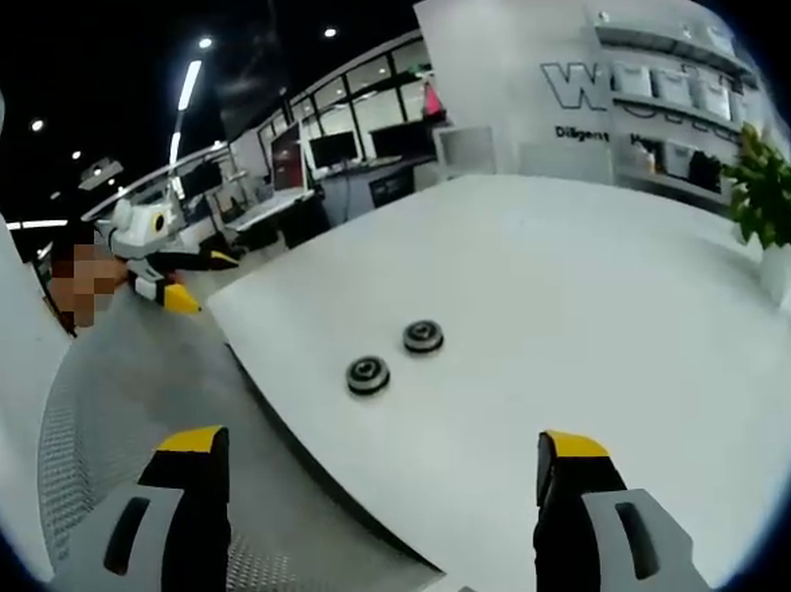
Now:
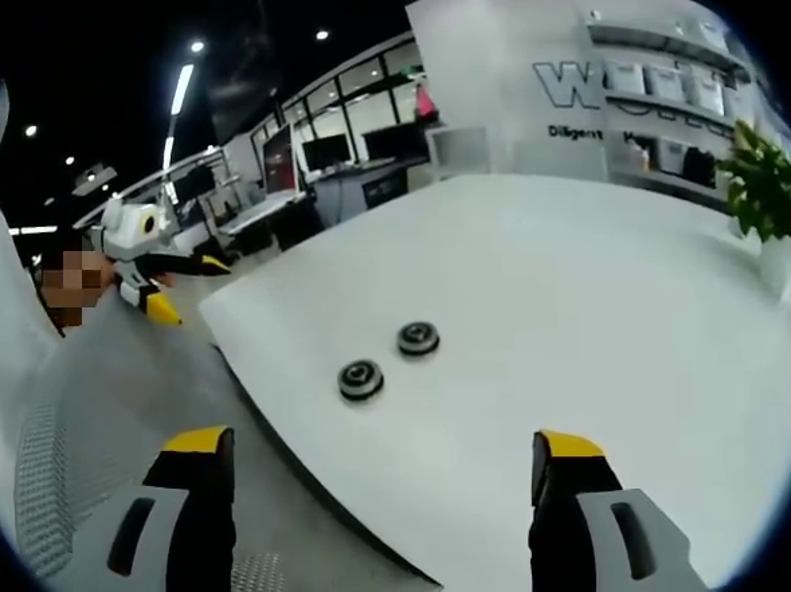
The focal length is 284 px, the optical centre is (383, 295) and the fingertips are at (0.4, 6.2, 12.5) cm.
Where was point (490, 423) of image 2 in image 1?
[492, 419]
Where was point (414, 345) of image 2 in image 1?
[419, 343]
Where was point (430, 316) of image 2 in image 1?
[434, 314]
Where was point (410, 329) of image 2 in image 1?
[415, 328]
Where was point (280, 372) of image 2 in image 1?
[289, 368]
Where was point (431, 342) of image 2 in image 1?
[436, 341]
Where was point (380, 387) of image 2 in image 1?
[386, 383]
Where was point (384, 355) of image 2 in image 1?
[390, 351]
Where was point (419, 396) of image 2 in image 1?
[424, 393]
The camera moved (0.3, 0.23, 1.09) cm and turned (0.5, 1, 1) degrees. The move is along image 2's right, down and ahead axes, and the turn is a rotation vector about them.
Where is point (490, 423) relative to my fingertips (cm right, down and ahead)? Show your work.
In image 1: (492, 419)
Lens distortion: too large to triangulate
Depth: about 19.9 cm
Right of the camera: about 8.6 cm
Down from the camera: about 10.2 cm
From the fingertips = (right, down, depth) - fingertips = (8.6, 10.2, 19.9) - (0.4, 6.2, 12.5) = (8.2, 4.0, 7.4) cm
Is that point where the fingertips would close? no
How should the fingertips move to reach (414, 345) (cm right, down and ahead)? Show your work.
In image 1: (419, 343)
Lens distortion: small
Corrected for the turn = (419, 343) rotated by (-0.5, -1, -1) degrees = (415, 345)
Disparity in x = 415 - 414 = 1 px, too small to triangulate
Depth: about 27.4 cm
Right of the camera = (x - centre x) * depth / focal length = (414 - 383) * 27.4 / 284 = 3.0 cm
Down from the camera = (y - centre y) * depth / focal length = (345 - 295) * 27.4 / 284 = 4.8 cm
From the fingertips = (right, down, depth) - fingertips = (3.0, 4.8, 27.4) - (0.4, 6.2, 12.5) = (2.6, -1.4, 14.9) cm
Is that point where the fingertips would close? no
